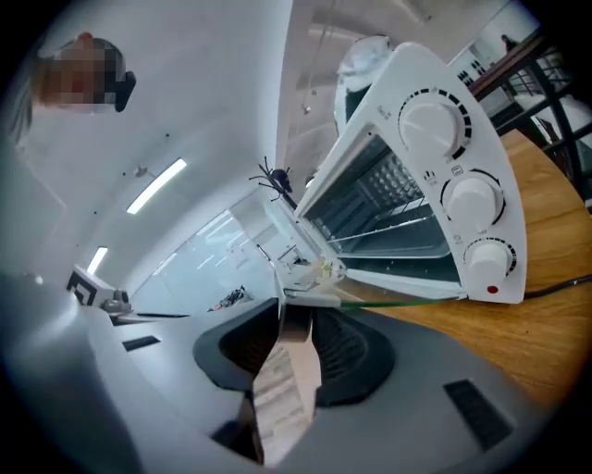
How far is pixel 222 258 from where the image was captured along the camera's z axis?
8.116ft

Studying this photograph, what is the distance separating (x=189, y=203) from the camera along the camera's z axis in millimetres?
2460

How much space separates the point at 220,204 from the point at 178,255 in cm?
138.2

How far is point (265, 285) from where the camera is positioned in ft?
8.31

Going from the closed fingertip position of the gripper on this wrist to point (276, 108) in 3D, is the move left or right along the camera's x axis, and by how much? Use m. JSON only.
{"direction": "left", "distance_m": 0.221}

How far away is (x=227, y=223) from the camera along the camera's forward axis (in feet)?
8.54

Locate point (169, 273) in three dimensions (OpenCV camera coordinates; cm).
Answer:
(-260.1, 80.4, 219.6)

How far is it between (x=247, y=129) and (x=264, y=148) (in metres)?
0.54

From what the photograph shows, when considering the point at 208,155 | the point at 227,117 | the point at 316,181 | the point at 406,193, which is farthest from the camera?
the point at 208,155

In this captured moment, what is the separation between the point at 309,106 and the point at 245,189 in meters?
2.57

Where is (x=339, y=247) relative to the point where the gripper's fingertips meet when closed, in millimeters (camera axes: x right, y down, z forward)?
(136, -12, 306)

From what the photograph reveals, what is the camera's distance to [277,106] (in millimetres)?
1131

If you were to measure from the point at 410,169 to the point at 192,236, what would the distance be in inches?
126.00

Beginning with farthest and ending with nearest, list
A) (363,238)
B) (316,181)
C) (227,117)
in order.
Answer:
1. (227,117)
2. (363,238)
3. (316,181)

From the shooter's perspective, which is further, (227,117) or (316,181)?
(227,117)

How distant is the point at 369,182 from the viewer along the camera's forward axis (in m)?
0.41

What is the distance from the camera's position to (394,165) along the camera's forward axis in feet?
0.94

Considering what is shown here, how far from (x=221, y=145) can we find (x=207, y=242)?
1.95 metres

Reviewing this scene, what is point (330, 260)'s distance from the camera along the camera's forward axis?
1.397ft

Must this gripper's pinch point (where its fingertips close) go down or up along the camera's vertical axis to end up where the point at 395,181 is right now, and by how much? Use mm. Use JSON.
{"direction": "up", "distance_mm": 195}

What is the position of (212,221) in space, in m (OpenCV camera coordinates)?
(-1.713, -0.249, 2.545)

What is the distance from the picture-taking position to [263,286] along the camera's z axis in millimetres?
2520

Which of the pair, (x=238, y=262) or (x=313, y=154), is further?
(x=313, y=154)

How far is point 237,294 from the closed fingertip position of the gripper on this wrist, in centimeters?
234.7

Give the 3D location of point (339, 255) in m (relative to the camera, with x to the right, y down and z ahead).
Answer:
(0.126, 0.063, 0.404)

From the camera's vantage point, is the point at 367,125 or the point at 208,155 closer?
the point at 367,125

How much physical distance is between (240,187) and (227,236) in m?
1.06
